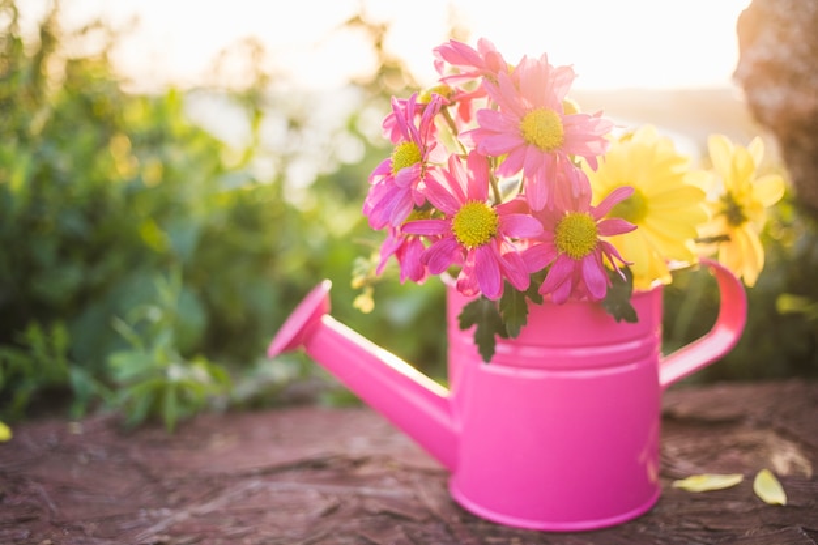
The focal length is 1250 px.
Input: The pink watering can, the watering can spout: bigger? Tell me briefly.
Output: The pink watering can is physically larger.
Input: How broad is the flower bouquet? Tell me briefly.
Output: It's about 15.6 cm across.
Input: Quick one: is the pink daisy seen at (539, 132) under 3 cm wide?
Output: No
Input: How much length does the yellow flower seen at (651, 204) have? Tell me briefly.
Output: close to 6.4 cm
Input: Could you tell me how far apart the watering can spout seen at (371, 374) and the pink daisy seen at (539, 132) really are? Tell me briefly.
Output: That's roughly 16.2 cm.
